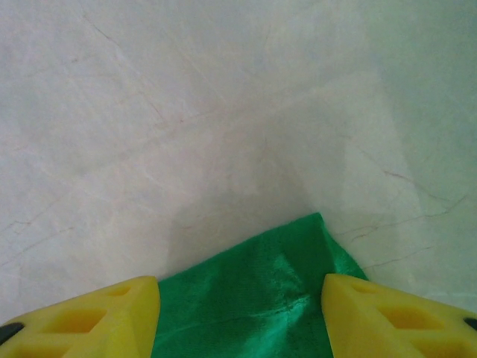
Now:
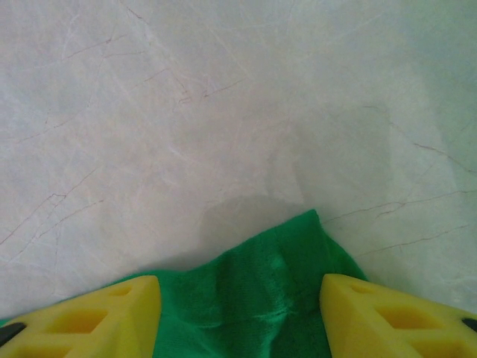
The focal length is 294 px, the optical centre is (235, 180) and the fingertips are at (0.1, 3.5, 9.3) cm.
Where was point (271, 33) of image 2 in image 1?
[248, 61]
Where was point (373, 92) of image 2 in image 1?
[345, 122]
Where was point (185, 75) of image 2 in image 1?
[160, 100]
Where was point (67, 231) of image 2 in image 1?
[32, 261]
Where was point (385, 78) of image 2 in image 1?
[357, 109]
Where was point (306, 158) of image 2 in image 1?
[284, 185]
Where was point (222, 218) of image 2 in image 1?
[201, 244]
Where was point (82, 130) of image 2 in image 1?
[47, 153]
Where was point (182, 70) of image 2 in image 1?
[156, 94]
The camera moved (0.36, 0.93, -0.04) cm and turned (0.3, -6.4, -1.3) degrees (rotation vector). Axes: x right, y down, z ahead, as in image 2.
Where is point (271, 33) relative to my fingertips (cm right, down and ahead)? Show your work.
In image 1: (248, 61)
Lens distortion: small
Corrected for the turn = (248, 61) rotated by (-0.3, 6.4, 1.3) degrees = (284, 62)
Parallax in y = 62 - 33 = 29 px
Pixels from centre = 62 - 180 = -118 px
Depth = (focal length * move down - pixels from centre * move ahead) / parallax = (294 * 0.93 - (-118) * (-0.04)) / 29 = (273.42 - 4.72) / 29 = 268.7 / 29 = 9.3 cm
Right of the camera = (x - centre x) * depth / focal length = (271 - 235) * 9.3 / 294 = 1.1 cm
Down from the camera = (y - centre y) * depth / focal length = (33 - 180) * 9.3 / 294 = -4.7 cm
From the fingertips = (right, down, depth) - fingertips = (1.1, -4.7, 9.3) - (0.1, 3.5, 9.3) = (1.0, -8.2, 0.0) cm
Would the fingertips close on that exact spot? no
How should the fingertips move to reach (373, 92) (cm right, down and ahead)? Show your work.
In image 1: (345, 122)
Lens distortion: small
Corrected for the turn = (345, 122) rotated by (-0.3, 6.4, 1.3) degrees = (385, 124)
Parallax in y = 124 - 92 = 32 px
Pixels from centre = 124 - 180 = -56 px
Depth = (focal length * move down - pixels from centre * move ahead) / parallax = (294 * 0.93 - (-56) * (-0.04)) / 32 = (273.42 - 2.24) / 32 = 271.18 / 32 = 8.5 cm
Right of the camera = (x - centre x) * depth / focal length = (373 - 235) * 8.5 / 294 = 4.0 cm
Down from the camera = (y - centre y) * depth / focal length = (92 - 180) * 8.5 / 294 = -2.5 cm
From the fingertips = (right, down, depth) - fingertips = (4.0, -2.5, 8.5) - (0.1, 3.5, 9.3) = (3.9, -6.0, -0.8) cm
Would the fingertips close on that exact spot? no
